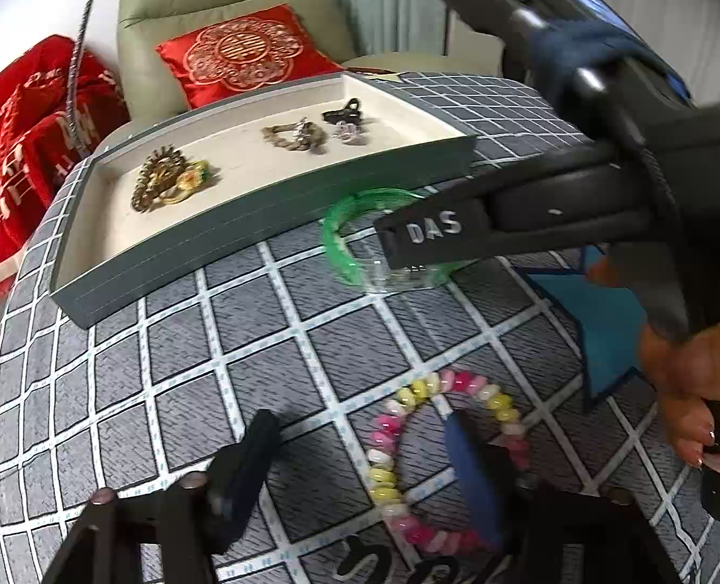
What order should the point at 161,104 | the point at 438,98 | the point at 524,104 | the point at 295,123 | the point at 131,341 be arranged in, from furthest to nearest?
the point at 161,104 → the point at 524,104 → the point at 438,98 → the point at 295,123 → the point at 131,341

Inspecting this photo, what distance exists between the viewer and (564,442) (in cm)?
11.0

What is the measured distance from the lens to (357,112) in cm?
27.2

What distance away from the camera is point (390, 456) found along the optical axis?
10.9 centimetres

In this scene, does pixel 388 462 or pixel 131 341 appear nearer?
pixel 388 462

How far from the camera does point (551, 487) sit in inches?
2.46

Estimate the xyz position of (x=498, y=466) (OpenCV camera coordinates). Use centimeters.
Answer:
(3.8, 4.6, 7.4)

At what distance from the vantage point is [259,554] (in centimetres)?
8.6

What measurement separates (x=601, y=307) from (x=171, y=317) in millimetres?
239

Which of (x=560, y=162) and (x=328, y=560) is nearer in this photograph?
(x=560, y=162)

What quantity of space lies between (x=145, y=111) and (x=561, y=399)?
1139 millimetres

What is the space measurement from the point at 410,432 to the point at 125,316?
16.3 cm

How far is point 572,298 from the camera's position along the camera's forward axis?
0.523 ft

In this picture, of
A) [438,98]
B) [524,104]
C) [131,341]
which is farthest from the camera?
[524,104]

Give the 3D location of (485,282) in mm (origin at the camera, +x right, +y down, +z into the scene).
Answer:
(66, -6, 165)

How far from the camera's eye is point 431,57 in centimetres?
76.4

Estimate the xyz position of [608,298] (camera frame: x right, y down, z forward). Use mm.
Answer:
(150, -1, 160)

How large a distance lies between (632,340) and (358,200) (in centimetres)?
18.3

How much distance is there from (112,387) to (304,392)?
0.102 m

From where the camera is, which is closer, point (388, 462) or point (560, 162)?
point (560, 162)

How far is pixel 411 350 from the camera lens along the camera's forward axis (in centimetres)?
14.0

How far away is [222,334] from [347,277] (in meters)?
0.067

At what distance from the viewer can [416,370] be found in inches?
5.27
